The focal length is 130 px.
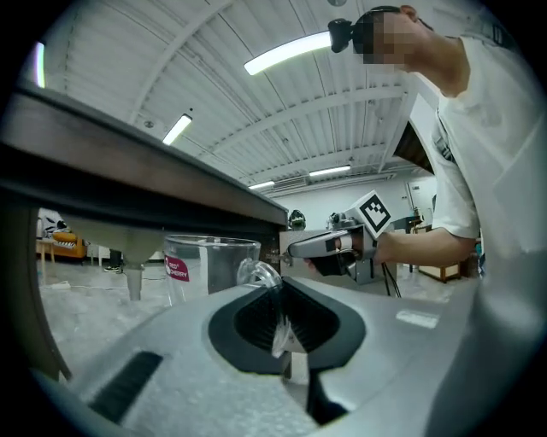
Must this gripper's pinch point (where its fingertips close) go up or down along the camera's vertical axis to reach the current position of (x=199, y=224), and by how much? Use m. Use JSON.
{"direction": "up", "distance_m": 0.039}

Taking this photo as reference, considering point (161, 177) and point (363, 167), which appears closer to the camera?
point (161, 177)

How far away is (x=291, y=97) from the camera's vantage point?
1.731 m

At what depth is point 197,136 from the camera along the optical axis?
7.857ft

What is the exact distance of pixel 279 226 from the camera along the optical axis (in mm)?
434

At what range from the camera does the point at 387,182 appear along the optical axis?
3741 mm

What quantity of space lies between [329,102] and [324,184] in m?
3.019

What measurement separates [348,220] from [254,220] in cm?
20.6

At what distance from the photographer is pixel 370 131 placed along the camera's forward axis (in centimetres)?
226.2

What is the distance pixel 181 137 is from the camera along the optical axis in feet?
7.638

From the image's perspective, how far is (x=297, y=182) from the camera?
178.49 inches

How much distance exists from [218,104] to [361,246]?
2799 millimetres

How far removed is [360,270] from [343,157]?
12.458ft

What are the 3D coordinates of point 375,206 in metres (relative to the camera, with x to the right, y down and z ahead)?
(0.173, -0.017, 0.196)

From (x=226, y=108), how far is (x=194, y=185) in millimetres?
2679

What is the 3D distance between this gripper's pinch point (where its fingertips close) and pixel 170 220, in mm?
156

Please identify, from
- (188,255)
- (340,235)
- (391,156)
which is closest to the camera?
(188,255)

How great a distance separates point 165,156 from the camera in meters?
0.118

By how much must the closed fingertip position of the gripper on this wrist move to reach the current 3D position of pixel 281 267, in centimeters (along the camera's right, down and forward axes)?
(0.6, 12.0, 30.1)

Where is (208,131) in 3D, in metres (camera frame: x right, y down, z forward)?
(-1.520, -1.842, 2.341)

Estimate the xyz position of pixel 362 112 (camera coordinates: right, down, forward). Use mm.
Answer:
(1664, -2025, 1837)

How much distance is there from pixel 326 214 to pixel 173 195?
4.769 meters

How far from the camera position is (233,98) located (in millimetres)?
1665

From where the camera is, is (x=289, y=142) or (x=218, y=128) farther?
(x=289, y=142)

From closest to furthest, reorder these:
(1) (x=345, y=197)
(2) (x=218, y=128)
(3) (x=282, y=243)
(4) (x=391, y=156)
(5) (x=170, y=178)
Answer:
(5) (x=170, y=178)
(3) (x=282, y=243)
(2) (x=218, y=128)
(4) (x=391, y=156)
(1) (x=345, y=197)

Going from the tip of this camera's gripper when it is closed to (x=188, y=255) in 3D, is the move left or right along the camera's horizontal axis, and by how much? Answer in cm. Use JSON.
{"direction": "left", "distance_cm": 8.5}

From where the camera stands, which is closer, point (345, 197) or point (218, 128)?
point (218, 128)
